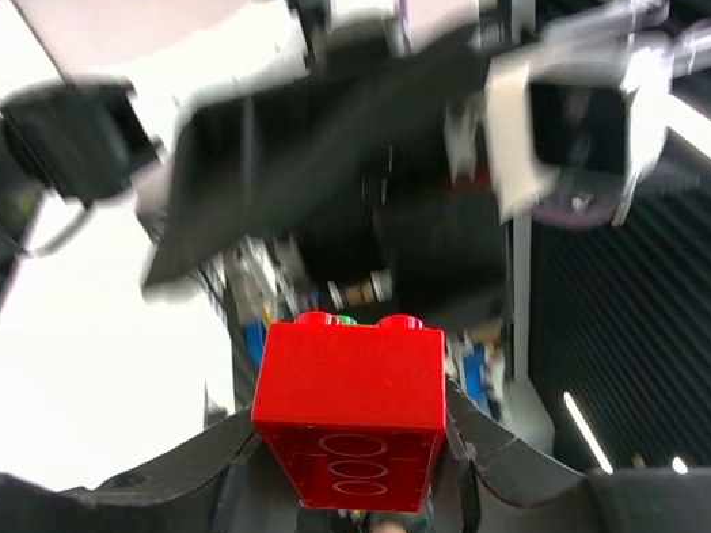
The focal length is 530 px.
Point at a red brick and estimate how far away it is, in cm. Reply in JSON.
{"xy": [350, 407], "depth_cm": 8.7}
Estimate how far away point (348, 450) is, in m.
0.105
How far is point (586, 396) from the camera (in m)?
4.674
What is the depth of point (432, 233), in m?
0.217
